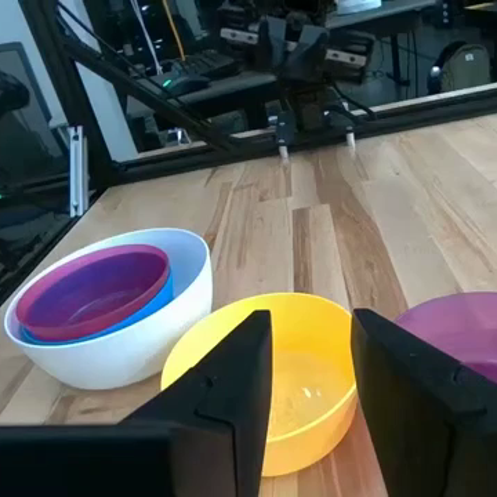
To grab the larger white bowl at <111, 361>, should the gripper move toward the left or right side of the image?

Left

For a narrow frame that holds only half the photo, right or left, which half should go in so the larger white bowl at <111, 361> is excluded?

Right

